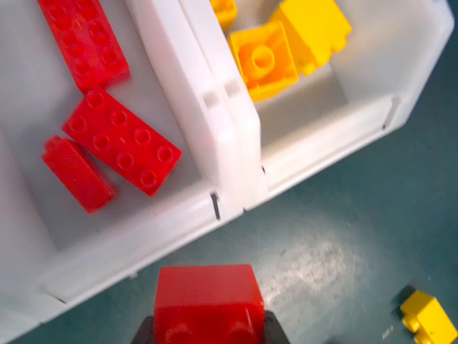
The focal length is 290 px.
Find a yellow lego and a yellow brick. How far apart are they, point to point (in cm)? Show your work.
Yellow lego: pixel (427, 321), depth ≈ 20.2 cm
Yellow brick: pixel (313, 19), depth ≈ 17.7 cm
Gap across the image ≈ 20.7 cm
Depth gap = 20.2 - 17.7 = 2.5 cm
Total distance = sqrt(gap across the image^2 + depth gap^2) = sqrt(20.7^2 + 2.5^2) = 20.9 cm
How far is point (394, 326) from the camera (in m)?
0.212
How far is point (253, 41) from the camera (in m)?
0.162
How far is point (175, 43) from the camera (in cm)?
11.8
